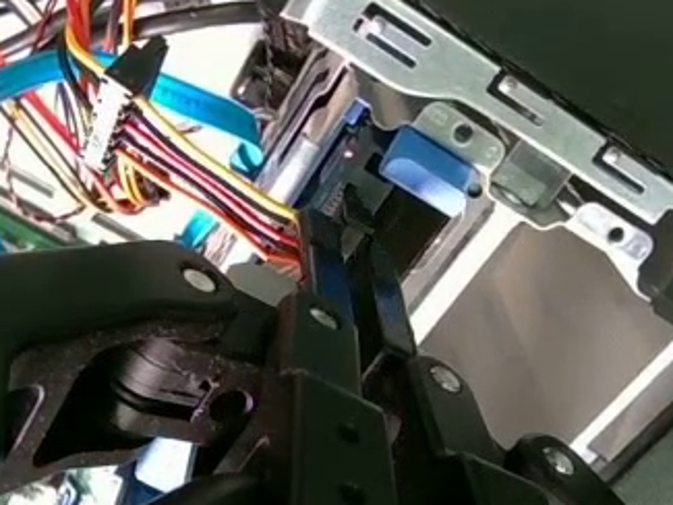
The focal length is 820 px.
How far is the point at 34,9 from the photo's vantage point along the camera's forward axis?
0.870 feet

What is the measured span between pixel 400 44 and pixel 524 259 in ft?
0.551

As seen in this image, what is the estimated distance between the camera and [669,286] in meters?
0.152

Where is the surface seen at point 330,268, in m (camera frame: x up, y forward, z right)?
(-0.003, 0.138, -0.001)

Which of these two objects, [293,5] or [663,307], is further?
[663,307]

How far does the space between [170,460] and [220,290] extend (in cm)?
7.5

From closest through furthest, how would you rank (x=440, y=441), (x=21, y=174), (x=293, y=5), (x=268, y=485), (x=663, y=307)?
1. (x=268, y=485)
2. (x=440, y=441)
3. (x=293, y=5)
4. (x=663, y=307)
5. (x=21, y=174)

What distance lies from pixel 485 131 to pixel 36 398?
3.65 inches

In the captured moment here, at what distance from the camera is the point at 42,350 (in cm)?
8.6

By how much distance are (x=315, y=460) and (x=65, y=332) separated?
31 millimetres

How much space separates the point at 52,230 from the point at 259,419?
0.237 metres

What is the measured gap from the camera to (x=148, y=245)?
0.378 feet

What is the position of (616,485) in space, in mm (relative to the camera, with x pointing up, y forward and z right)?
(-47, 164, 56)

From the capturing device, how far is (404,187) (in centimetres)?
15.2

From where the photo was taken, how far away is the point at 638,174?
0.472 ft

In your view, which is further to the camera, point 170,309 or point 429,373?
point 429,373

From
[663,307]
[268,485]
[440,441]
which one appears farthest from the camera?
[663,307]

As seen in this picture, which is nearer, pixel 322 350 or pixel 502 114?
pixel 322 350

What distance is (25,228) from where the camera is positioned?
1.010ft

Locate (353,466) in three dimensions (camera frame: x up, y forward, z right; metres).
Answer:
(-0.023, 0.087, 0.002)

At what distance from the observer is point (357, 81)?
0.168 metres

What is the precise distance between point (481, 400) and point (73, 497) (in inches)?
7.79

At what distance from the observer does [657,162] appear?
0.456 ft
